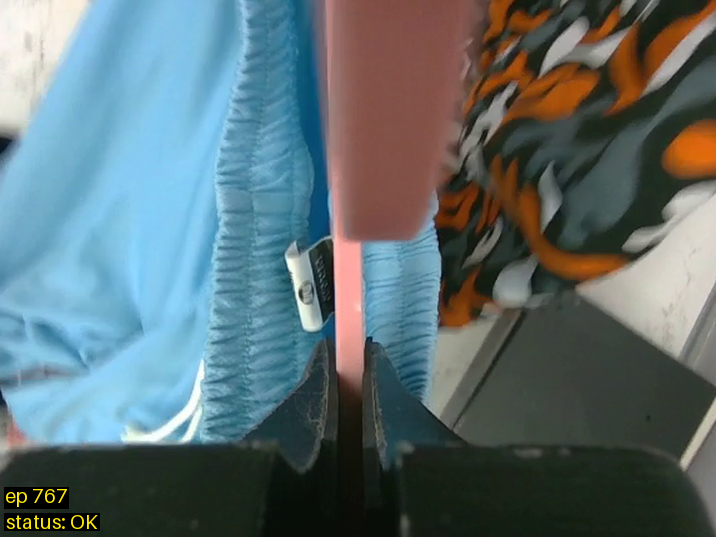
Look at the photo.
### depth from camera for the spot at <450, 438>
Around 7.7 centimetres

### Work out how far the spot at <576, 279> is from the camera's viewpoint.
Around 21.1 centimetres

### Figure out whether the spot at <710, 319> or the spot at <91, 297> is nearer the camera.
The spot at <91, 297>

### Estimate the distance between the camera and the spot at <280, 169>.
Around 17.5 centimetres

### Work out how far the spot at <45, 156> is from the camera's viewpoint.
Around 30.9 centimetres

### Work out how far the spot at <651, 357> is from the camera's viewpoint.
Around 51.7 centimetres

